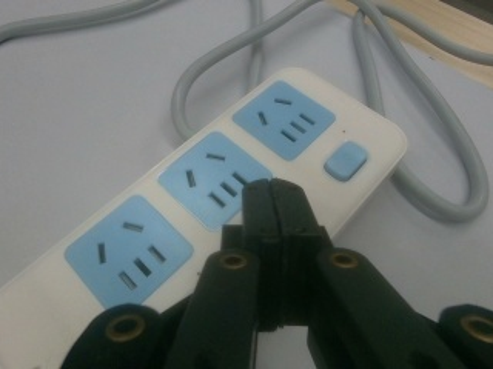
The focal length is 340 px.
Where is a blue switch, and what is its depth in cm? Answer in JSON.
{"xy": [345, 162], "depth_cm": 13.4}
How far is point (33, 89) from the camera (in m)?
0.196
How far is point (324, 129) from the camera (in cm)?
14.4
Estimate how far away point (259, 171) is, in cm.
13.3
